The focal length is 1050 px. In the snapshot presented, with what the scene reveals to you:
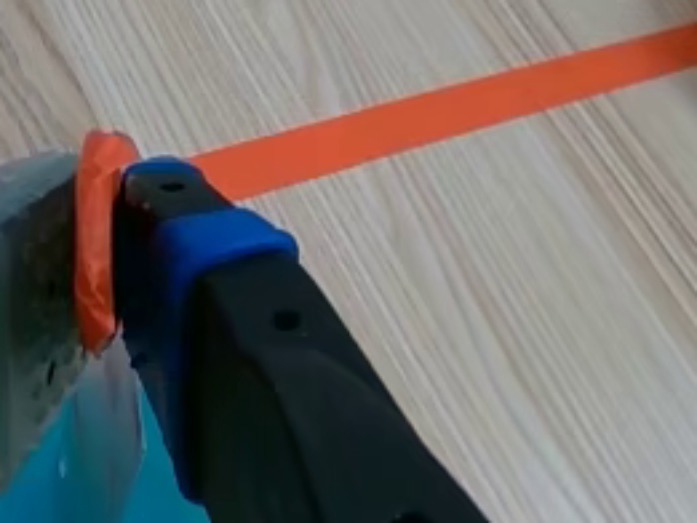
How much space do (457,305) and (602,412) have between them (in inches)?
2.16

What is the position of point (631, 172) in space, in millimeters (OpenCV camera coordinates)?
(102, -34, 398)

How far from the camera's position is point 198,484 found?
0.107m

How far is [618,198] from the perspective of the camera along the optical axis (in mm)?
390

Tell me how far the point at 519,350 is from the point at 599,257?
0.172ft

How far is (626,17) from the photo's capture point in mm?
438

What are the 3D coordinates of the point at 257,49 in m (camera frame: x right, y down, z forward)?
(-0.032, -0.076, 0.367)

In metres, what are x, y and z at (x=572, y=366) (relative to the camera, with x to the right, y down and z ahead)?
(0.070, 0.033, 0.349)

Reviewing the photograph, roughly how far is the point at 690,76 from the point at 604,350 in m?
0.140

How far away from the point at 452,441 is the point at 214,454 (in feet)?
0.752

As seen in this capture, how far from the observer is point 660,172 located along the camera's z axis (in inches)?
15.86

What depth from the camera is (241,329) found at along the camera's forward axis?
8.9 centimetres

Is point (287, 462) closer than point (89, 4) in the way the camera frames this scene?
Yes

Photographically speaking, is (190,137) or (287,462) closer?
(287,462)

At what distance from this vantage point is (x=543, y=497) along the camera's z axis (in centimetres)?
32.3

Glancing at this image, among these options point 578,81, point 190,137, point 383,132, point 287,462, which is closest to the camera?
point 287,462

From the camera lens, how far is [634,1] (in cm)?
44.4

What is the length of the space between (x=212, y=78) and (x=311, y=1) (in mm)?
57

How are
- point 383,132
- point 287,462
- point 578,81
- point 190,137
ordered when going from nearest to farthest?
point 287,462 < point 190,137 < point 383,132 < point 578,81

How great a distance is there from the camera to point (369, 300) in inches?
13.17

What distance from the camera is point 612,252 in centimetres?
37.7

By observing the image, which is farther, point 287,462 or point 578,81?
point 578,81
